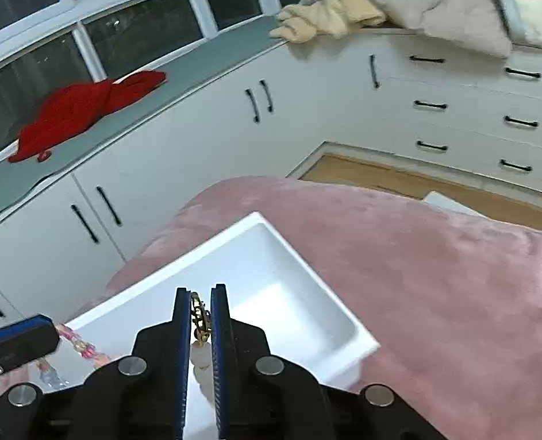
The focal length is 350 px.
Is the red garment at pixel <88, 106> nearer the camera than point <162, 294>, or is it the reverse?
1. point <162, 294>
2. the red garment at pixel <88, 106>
1. point <162, 294>
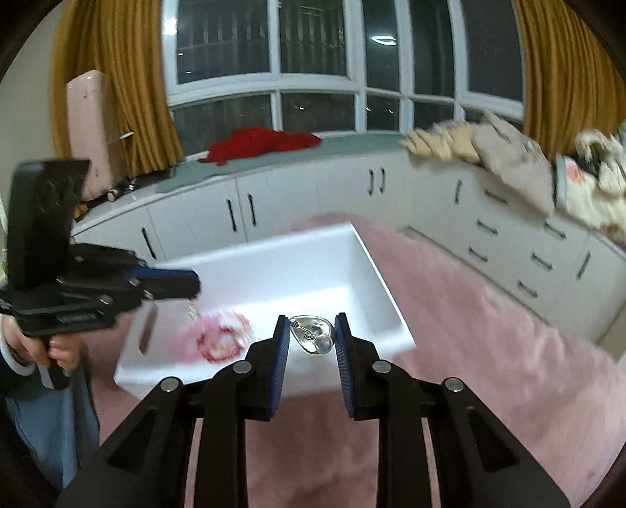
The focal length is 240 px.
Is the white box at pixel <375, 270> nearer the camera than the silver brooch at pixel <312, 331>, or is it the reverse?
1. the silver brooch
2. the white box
1. the silver brooch
